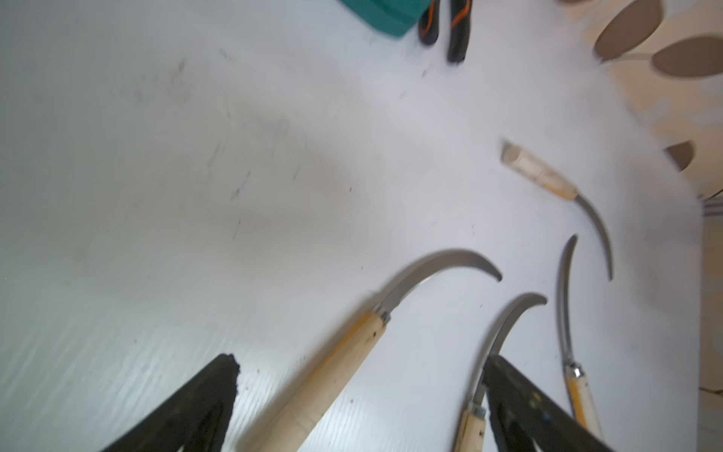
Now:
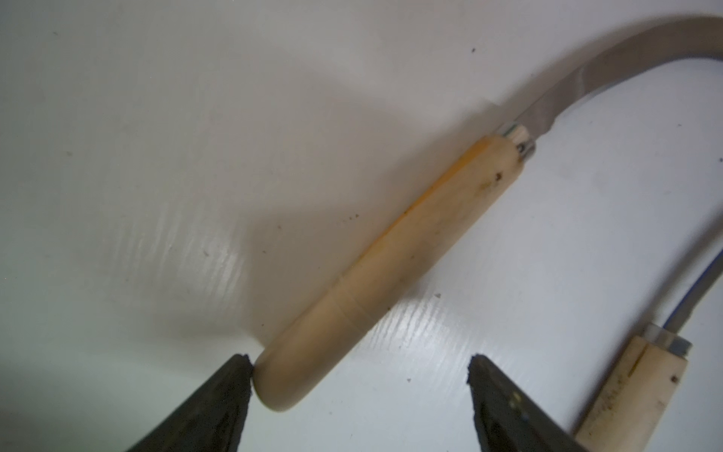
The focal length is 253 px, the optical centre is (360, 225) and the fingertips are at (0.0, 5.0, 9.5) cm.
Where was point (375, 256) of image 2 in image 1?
[314, 383]
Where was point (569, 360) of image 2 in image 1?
[432, 433]
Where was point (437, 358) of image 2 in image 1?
[353, 447]
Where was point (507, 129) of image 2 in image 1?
[377, 308]
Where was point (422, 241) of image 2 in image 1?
[339, 371]
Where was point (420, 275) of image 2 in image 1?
[339, 392]
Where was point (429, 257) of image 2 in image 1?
[343, 380]
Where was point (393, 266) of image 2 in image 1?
[324, 388]
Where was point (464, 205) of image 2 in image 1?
[359, 350]
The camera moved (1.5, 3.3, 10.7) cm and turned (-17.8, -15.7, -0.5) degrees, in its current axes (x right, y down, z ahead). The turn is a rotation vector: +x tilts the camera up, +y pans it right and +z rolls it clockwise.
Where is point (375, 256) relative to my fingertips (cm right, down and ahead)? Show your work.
Same point in image 1: (314, 383)
Lens distortion: small, but non-square pixels can throw off triangulation
Depth by eye ≈ 9.8 cm
Right of the camera = (x − centre x) × depth ÷ focal length = (375 − 360) × 9.8 ÷ 253 = 0.6 cm
Down from the camera = (y − centre y) × depth ÷ focal length = (256 − 225) × 9.8 ÷ 253 = 1.2 cm
Offset = (right, down, depth) − fingertips = (0.6, 1.2, 9.8) − (0.0, 5.0, 9.5) = (0.6, -3.8, 0.3) cm
Between the fingers? no
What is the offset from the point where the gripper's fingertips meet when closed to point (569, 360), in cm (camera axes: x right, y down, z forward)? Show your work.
Same point in image 1: (432, 433)
Lens distortion: small
Corrected for the turn = (432, 433) rotated by (17.8, 15.7, 0.5) degrees = (492, 340)
Parallax in x = 492 − 569 = -77 px
Pixels from centre = 492 − 360 = 132 px
Depth = (focal length × move right − pixels from centre × move ahead) ÷ parallax = (253 × 1.5 − 132 × 10.7) ÷ (-77) = (379.5 − 1412.4) ÷ (-77) = -1032.9 ÷ (-77) = 13.4 cm
Right of the camera ≈ 11.1 cm
Down from the camera ≈ 6.7 cm
Offset = (right, down, depth) − fingertips = (11.1, 6.7, 13.4) − (0.0, 5.0, 9.5) = (11.1, 1.7, 3.9) cm
Between the fingers? no
